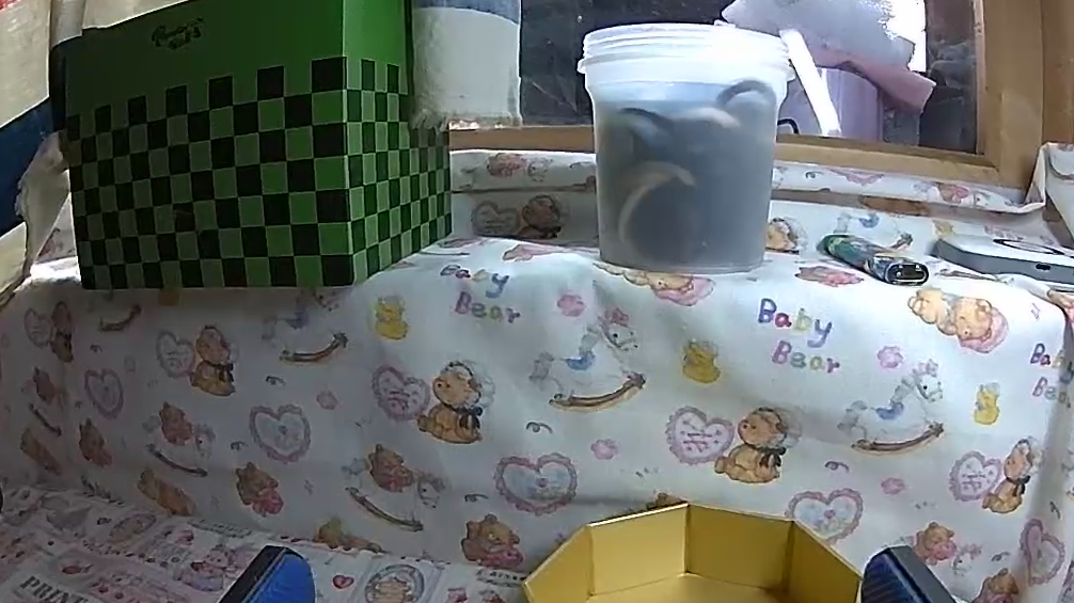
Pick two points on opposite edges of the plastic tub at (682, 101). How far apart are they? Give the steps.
True span ≈ 7.7 cm
Edges: (595, 145), (773, 152)
Apparent span = √((773 - 595)² + (152 - 145)²) = 178 px
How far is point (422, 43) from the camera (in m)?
0.266
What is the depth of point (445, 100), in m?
0.278
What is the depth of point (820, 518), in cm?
28.2
